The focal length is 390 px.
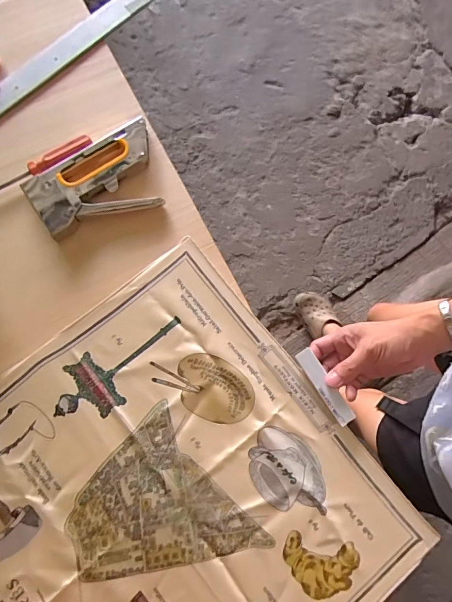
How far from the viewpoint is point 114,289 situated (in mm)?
478

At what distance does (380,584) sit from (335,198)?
1.218 m

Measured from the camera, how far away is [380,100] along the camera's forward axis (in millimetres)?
1511

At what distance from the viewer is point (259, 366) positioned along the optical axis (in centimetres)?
46.1

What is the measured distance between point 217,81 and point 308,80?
1.150ft

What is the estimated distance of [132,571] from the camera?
0.413 m

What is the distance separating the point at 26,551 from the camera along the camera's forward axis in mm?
414

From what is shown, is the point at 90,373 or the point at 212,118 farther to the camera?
the point at 212,118

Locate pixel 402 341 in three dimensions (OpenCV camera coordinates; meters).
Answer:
(0.192, 0.044, 0.429)

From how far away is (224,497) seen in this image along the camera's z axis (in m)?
0.433

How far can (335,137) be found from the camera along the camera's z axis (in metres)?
1.453

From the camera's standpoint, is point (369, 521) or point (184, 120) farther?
point (184, 120)

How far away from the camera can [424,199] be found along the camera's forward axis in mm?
1457

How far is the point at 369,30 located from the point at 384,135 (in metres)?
0.469

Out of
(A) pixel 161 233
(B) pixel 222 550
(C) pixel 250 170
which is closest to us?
(B) pixel 222 550

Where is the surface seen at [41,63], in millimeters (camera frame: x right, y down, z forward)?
(-254, -327, 541)

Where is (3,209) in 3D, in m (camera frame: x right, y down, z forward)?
(-0.275, -0.113, 0.485)

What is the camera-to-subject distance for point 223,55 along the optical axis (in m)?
1.499

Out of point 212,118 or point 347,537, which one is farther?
point 212,118

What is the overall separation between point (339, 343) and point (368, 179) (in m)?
1.137

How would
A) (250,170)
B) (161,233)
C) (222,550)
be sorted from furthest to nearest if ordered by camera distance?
(250,170) > (161,233) > (222,550)

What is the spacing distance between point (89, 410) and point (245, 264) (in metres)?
0.948

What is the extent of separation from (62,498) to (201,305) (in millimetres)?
259
